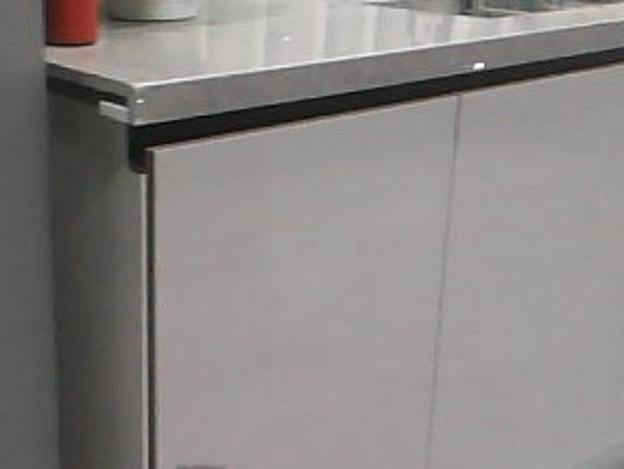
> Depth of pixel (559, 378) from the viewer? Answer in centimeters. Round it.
178 cm.
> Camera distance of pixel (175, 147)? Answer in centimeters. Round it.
109 cm.
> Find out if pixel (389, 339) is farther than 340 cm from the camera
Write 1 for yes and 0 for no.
0
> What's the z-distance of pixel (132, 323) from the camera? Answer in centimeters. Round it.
113 cm.
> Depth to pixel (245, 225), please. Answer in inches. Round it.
48 in.
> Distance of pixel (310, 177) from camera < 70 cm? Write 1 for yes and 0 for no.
0
